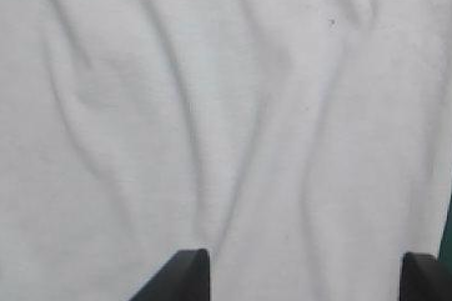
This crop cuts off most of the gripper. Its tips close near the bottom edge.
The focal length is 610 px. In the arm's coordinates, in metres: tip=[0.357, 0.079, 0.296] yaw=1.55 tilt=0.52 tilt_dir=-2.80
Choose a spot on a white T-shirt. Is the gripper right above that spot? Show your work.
White T-shirt: at (212, 88)
Where the gripper would land: (374, 242)
Gap right in the picture: about -0.093 m
Gap up in the picture: about 0.085 m
Picture right, in the arm's axes = (cos(yaw), sin(yaw)) = (cos(1.55), sin(1.55)) = (0.021, 1.000)
Picture up, in the arm's axes = (-sin(yaw), cos(yaw)) = (-1.000, 0.021)
Move = gap right * picture right + gap up * picture up = -0.093 * (0.021, 1.000) + 0.085 * (-1.000, 0.021) = (-0.087, -0.091) m
Target = tip + move = (0.357, 0.079) + (-0.087, -0.091) = (0.270, -0.012) m
Distance to move = sqrt((-0.087)^2 + (-0.091)^2) = 0.126 m
Lined up (within 0.02 m)? 0.126 >= 0.02, so no
